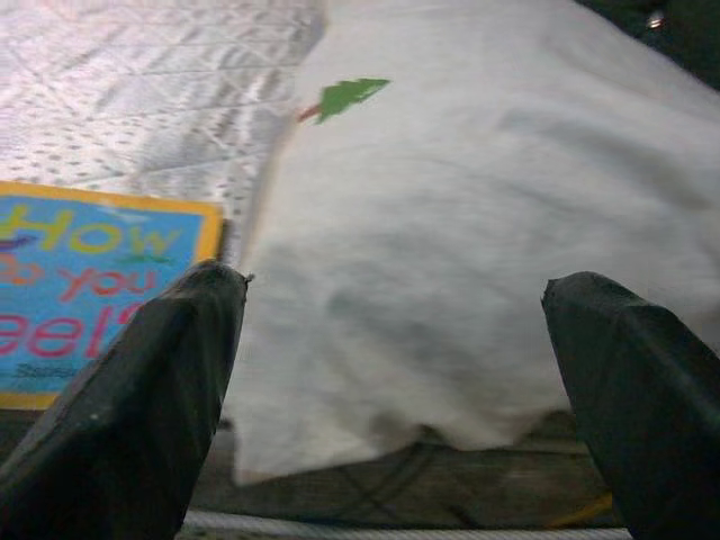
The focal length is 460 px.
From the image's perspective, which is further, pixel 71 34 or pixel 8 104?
pixel 71 34

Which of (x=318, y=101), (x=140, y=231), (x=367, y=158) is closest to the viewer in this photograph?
(x=367, y=158)

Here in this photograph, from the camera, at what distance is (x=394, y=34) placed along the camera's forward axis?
1.031 feet

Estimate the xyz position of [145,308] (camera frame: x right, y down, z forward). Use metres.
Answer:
(-0.035, 0.007, 0.073)

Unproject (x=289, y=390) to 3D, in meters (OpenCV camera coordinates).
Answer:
(-0.036, 0.061, 0.221)

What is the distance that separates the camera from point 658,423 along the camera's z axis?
6.5 cm

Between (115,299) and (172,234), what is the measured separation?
0.231 feet

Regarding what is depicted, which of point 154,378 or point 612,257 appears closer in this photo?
point 154,378

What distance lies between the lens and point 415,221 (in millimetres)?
212

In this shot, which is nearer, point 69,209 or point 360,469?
point 360,469

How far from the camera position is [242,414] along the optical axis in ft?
0.724

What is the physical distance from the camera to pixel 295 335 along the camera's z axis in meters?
0.220

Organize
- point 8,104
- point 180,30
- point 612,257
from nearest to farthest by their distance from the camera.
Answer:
point 612,257, point 8,104, point 180,30

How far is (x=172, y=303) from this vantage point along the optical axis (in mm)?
73

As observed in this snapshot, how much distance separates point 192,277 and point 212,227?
0.270 meters

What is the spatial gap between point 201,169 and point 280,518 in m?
0.300

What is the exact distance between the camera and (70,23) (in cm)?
62.2

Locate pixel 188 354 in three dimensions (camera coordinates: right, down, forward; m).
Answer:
(-0.027, 0.014, 0.069)

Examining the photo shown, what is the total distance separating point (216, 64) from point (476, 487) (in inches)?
23.40

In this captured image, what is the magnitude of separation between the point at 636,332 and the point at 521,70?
216 mm

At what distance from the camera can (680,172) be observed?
201mm

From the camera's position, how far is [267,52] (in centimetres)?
68.6

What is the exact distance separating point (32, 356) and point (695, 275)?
0.327 m
